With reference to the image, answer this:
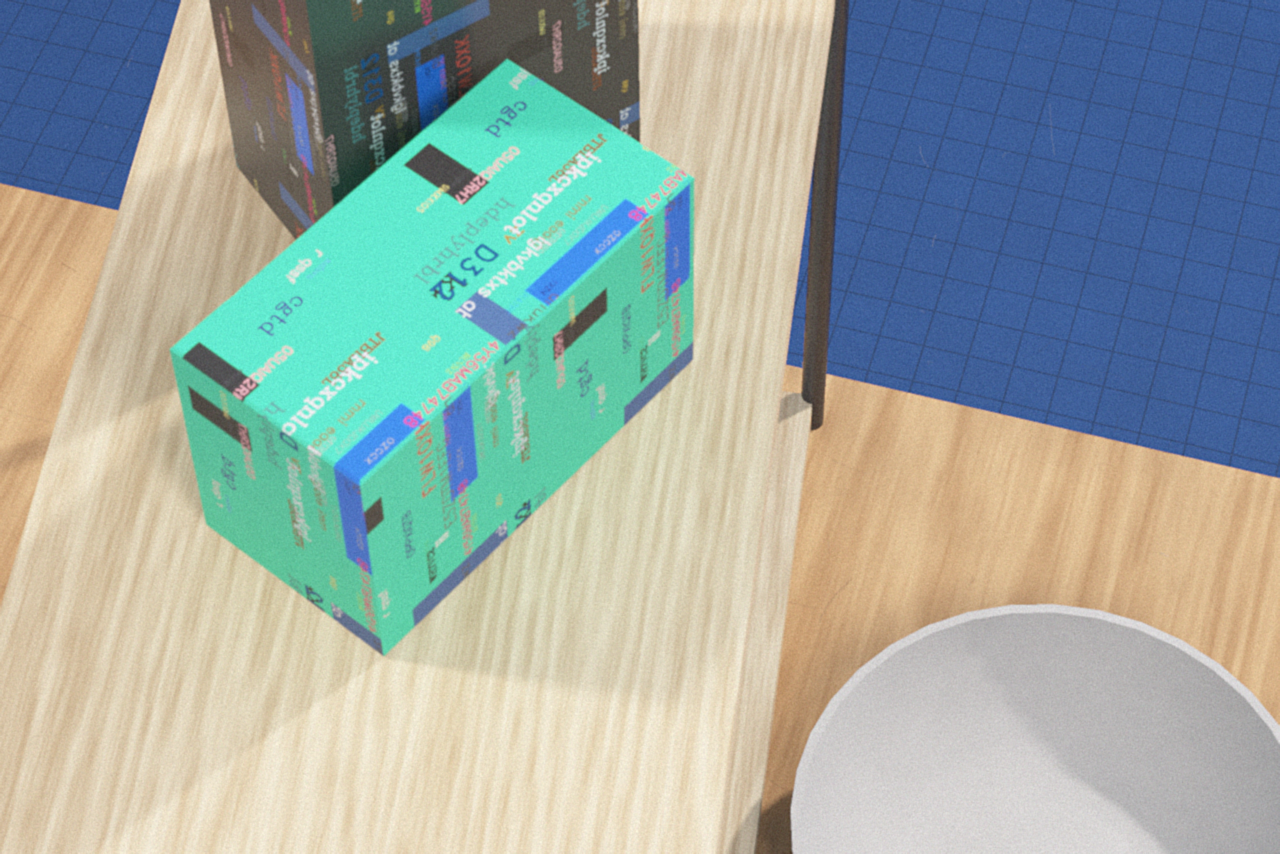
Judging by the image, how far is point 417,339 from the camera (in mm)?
774

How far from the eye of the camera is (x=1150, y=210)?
224.4 centimetres

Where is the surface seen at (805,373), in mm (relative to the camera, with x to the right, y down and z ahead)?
(57, -18, 1109)

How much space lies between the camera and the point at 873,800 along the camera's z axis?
3.368 ft

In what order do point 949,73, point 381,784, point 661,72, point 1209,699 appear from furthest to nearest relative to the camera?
point 949,73
point 1209,699
point 661,72
point 381,784

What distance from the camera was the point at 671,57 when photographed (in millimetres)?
929

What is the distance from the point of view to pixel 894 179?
2.263 meters

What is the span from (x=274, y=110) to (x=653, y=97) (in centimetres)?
12.3

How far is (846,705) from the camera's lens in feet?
3.332

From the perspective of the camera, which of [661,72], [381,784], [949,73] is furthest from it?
[949,73]

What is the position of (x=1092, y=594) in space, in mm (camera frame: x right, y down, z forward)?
(152, 56, 1092)

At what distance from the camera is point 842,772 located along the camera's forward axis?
1018mm

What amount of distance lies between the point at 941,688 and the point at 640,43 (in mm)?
241

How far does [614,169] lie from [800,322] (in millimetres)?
1389

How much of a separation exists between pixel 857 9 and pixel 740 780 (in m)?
1.394

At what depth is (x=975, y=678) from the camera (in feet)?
3.415

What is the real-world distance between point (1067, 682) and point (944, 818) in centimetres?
5.9

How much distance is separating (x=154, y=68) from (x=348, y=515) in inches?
63.52

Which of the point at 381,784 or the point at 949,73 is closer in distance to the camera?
the point at 381,784

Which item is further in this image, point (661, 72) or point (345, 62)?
point (661, 72)

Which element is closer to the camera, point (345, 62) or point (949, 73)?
point (345, 62)

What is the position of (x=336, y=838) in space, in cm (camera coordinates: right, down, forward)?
(-7.3, 9.9, 78.1)

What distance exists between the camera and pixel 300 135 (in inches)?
33.01
